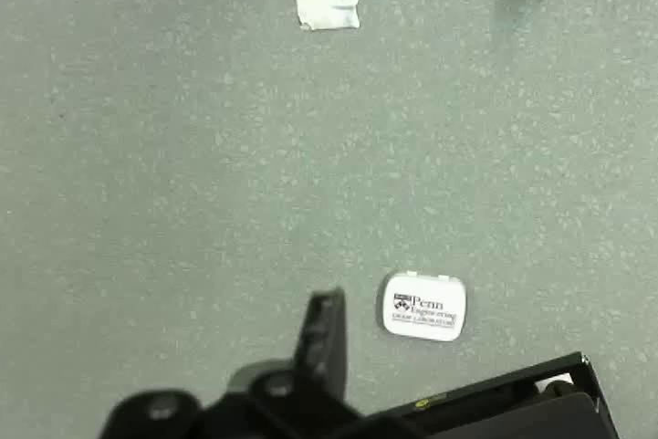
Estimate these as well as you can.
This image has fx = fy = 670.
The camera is 447 millimetres above the tabletop.
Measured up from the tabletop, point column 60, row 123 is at 0 millimetres.
